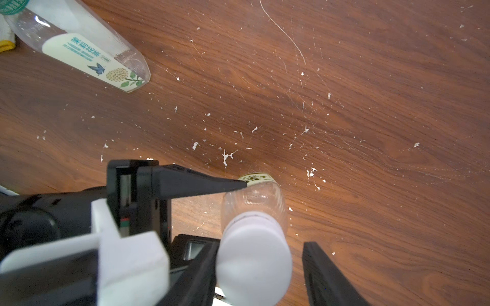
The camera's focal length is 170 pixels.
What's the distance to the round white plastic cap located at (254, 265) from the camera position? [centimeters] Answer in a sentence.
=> It's 8.6 centimeters away.
